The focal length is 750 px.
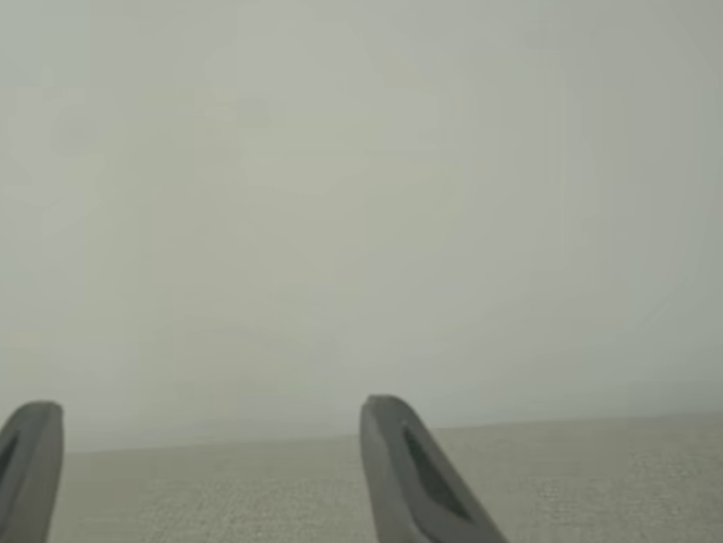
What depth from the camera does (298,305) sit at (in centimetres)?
60.0

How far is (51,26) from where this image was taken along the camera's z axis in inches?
21.97

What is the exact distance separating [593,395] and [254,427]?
10.69 inches

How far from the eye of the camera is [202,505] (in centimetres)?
39.8

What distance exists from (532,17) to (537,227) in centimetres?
13.4

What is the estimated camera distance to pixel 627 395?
1.939ft

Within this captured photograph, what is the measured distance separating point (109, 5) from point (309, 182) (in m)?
0.19

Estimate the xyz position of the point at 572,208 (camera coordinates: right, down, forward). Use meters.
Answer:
(0.142, -0.040, 0.558)

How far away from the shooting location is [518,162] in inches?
21.78

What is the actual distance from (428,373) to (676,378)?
176mm

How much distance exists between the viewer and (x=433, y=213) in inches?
22.40

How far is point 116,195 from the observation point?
0.59 m

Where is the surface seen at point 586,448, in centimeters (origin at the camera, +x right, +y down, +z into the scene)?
(12.0, 9.6, 41.5)

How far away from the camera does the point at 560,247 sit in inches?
22.29

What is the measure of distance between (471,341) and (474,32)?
214 millimetres

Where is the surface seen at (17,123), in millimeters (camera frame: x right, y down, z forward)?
(-268, -118, 581)

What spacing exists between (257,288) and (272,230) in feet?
0.16

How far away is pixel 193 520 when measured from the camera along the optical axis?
1.255ft
